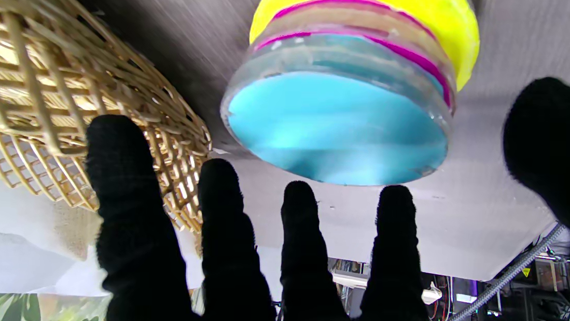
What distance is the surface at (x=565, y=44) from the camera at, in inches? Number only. 4.2
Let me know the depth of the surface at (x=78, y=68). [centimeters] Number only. 12.0
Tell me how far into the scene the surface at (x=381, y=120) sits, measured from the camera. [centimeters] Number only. 9.3
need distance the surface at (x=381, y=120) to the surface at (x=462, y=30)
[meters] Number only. 0.039
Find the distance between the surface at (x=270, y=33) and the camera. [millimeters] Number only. 96
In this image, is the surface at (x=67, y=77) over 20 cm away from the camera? no
